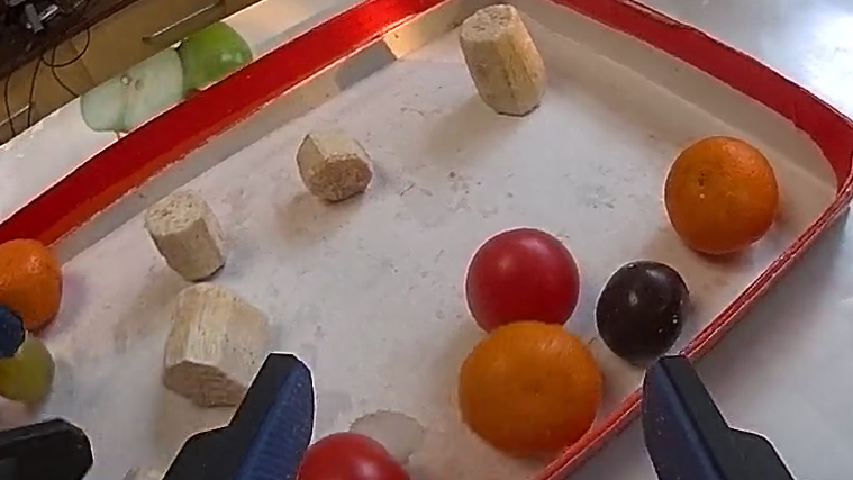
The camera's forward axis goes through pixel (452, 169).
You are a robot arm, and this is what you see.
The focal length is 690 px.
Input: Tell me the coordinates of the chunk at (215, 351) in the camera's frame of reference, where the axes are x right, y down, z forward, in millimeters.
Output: (-74, 46, 185)
